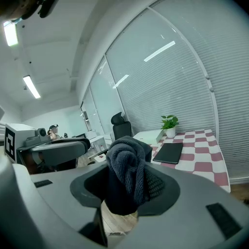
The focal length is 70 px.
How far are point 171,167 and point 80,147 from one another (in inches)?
16.44

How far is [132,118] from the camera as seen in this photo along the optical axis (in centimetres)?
115.1

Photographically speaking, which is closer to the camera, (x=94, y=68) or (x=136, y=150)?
(x=136, y=150)

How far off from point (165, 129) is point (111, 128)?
4.054 feet

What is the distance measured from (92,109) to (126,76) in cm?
164.1

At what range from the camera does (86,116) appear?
3.57 meters

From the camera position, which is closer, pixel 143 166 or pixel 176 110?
pixel 143 166

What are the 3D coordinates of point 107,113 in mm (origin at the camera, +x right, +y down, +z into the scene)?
(-377, -247, 1616)

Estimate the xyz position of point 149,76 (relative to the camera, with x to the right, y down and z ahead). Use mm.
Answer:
(286, -547, 726)

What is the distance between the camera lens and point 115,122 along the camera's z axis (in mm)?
1267

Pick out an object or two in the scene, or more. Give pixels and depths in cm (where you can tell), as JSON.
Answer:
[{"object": "dark grey cloth", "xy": [124, 157]}, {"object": "potted plant", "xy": [169, 125], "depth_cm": 61.0}]

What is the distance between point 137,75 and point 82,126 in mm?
3716

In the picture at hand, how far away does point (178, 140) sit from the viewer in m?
0.52

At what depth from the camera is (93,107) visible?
2.14 meters

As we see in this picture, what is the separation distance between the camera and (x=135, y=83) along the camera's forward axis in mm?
889

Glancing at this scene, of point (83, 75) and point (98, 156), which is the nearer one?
point (98, 156)

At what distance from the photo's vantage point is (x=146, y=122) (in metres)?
0.98

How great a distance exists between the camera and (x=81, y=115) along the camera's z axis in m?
3.60
